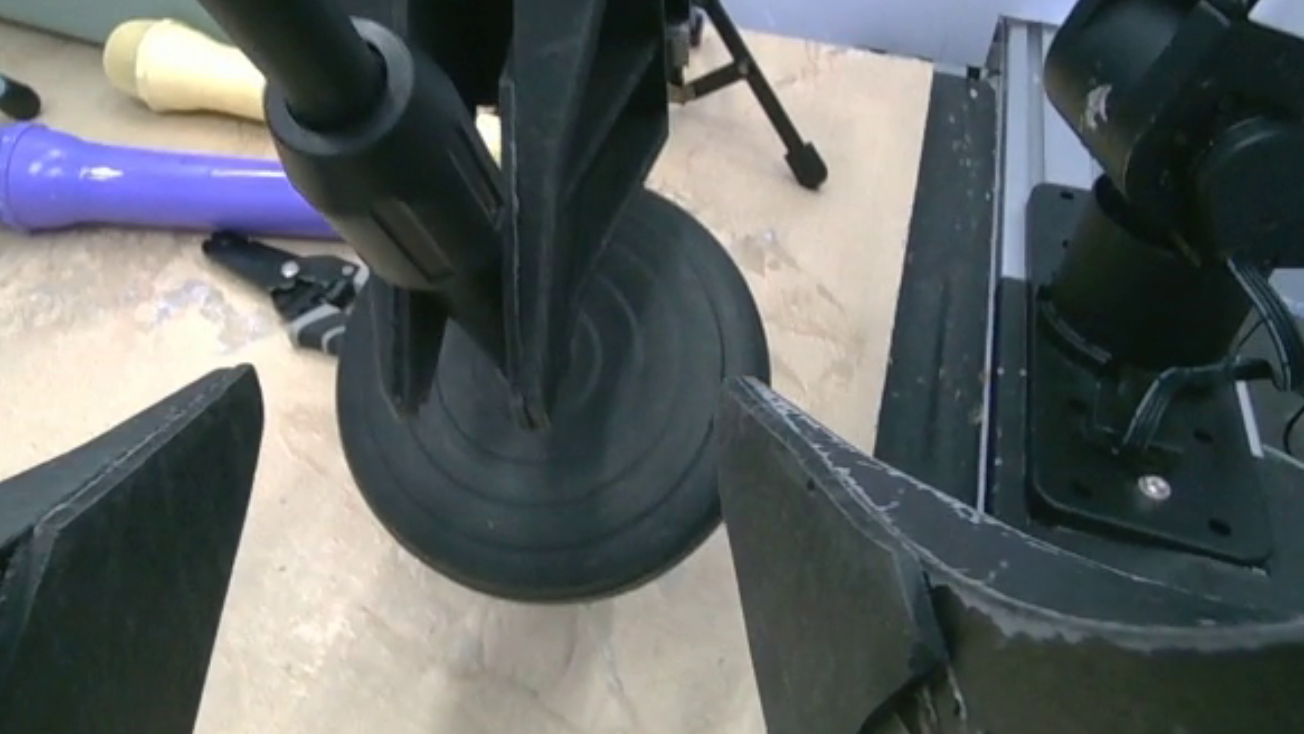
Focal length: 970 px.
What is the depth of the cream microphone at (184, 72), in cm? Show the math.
Physical size: about 4.4 cm
Opposite edges: (180, 111), (189, 28)
Size in the image = sqrt((189 - 180)^2 + (111 - 28)^2) = 83 px
Distance = focal length * physical size / size in the image = 970 * 4.4 / 83 = 51.4 cm
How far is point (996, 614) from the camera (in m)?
0.063
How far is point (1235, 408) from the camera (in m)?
0.346
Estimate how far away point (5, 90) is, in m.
0.512
